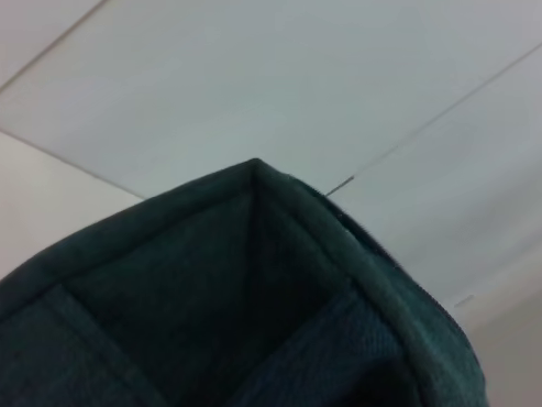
the point at (445, 48) range from camera - 59 cm
line length the point at (126, 77) to the point at (445, 48) - 29 cm
the point at (461, 304) distance from lens - 131 cm
the point at (31, 3) observed depth - 38 cm
measured depth of the point at (183, 85) - 49 cm
3D dist the point at (31, 3) to the point at (35, 127) - 10 cm
Euclidean distance the point at (461, 304) to the point at (288, 23) - 96 cm
